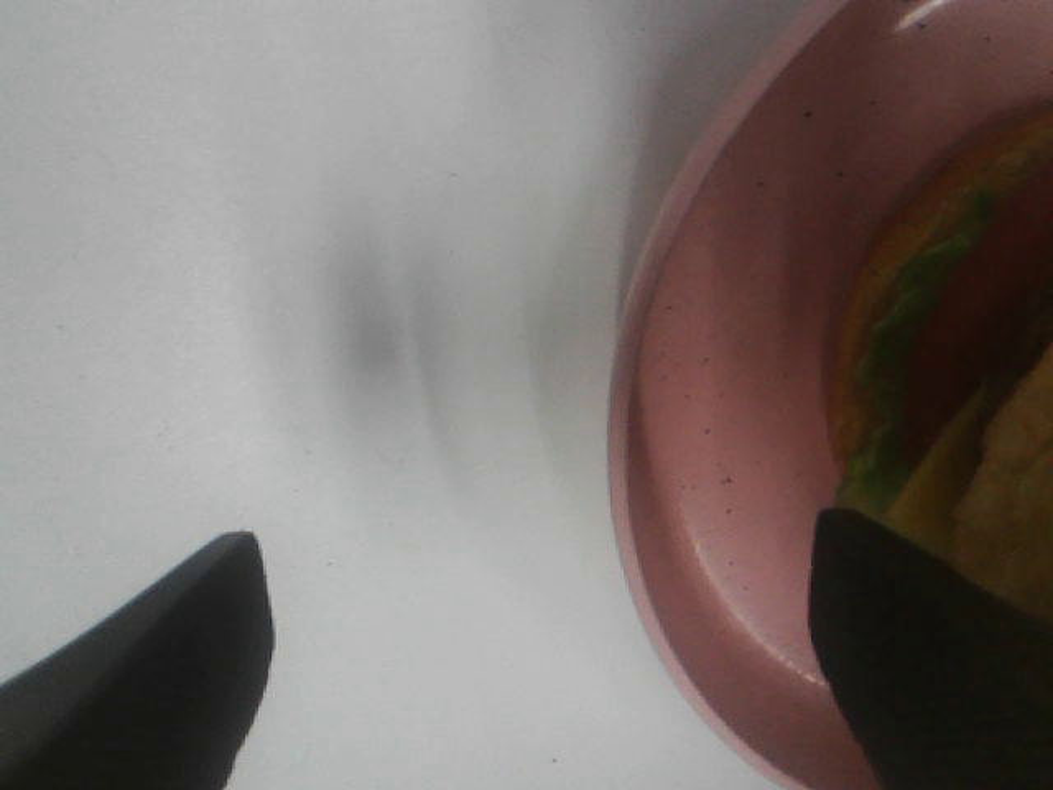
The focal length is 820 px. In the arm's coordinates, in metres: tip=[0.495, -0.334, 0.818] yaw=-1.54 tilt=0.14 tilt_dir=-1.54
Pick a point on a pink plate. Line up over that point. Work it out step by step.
Pink plate: pixel (872, 86)
Going straight down, the gripper lands at: (482, 411)
Offset right in the image ≈ 0.072 m
Offset up in the image ≈ 0.067 m
Image right, in the arm's axes = (cos(yaw), sin(yaw)) = (cos(-1.54), sin(-1.54)) = (0.031, -1.000)
Image up, in the arm's axes = (-sin(yaw), cos(yaw)) = (1.000, 0.031)
Move = offset right · image right + offset up · image up = 0.072 · (0.031, -1.000) + 0.067 · (1.000, 0.031) = (0.069, -0.070) m
Goal = tip + move = (0.495, -0.334) + (0.069, -0.070) = (0.564, -0.404) m
Length of the move = √(0.069² + (-0.070)²) = 0.098 m
Lined up before the move (within 0.02 m)? 0.098 ≥ 0.02, so no
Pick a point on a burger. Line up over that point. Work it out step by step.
Burger: pixel (941, 394)
Going straight down, the gripper lands at: (482, 411)
Offset right in the image ≈ 0.080 m
Offset up in the image ≈ 0.015 m
Image right, in the arm's axes = (cos(yaw), sin(yaw)) = (cos(-1.54), sin(-1.54)) = (0.031, -1.000)
Image up, in the arm's axes = (-sin(yaw), cos(yaw)) = (1.000, 0.031)
Move = offset right · image right + offset up · image up = 0.080 · (0.031, -1.000) + 0.015 · (1.000, 0.031) = (0.017, -0.080) m
Goal = tip + move = (0.495, -0.334) + (0.017, -0.080) = (0.512, -0.414) m
Length of the move = √(0.017² + (-0.080)²) = 0.082 m
Lined up before the move (within 0.02 m)? 0.082 ≥ 0.02, so no
